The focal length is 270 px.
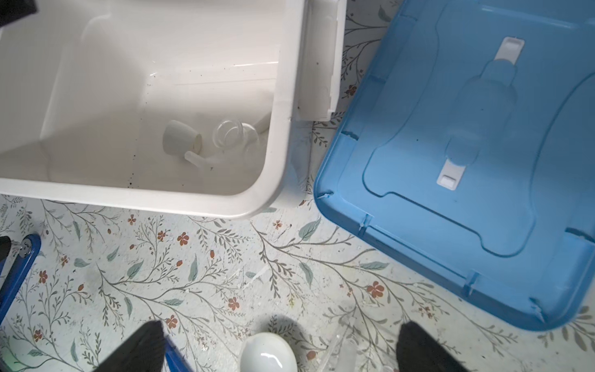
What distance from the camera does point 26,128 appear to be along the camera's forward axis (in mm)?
279

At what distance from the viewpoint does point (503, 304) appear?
0.26 m

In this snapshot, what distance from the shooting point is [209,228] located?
0.35 metres

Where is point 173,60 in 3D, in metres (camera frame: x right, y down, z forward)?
(-0.189, -0.178, 0.400)

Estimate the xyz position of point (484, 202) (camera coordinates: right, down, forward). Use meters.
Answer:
(0.180, 0.015, 0.279)

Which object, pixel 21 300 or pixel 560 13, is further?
pixel 21 300

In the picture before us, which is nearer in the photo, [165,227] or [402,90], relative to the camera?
[402,90]

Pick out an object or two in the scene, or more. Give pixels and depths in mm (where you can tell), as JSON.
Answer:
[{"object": "blue stapler", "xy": [2, 281], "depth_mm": 398}, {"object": "blue-capped test tube", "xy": [340, 370]}, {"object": "blue lid", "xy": [497, 132], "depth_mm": 287}]

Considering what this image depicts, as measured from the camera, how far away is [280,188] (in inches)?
6.21

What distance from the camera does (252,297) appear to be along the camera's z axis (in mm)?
322

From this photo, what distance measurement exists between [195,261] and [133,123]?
0.23m

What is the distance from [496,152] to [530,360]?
0.17m

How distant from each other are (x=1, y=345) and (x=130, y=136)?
36.1 cm

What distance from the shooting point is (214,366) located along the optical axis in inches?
12.49

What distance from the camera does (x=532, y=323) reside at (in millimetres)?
250

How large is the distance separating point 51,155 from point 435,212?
0.43m

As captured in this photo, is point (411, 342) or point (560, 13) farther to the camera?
point (560, 13)

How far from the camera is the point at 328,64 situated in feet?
0.63
